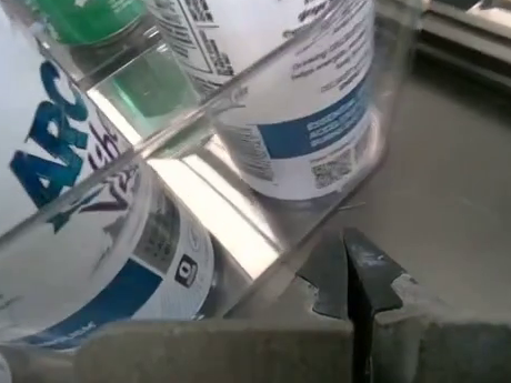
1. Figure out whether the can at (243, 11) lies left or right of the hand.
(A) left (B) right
A
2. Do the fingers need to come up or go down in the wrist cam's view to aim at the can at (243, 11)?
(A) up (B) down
A
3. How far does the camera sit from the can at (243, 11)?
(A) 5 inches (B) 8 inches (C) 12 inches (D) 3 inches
D
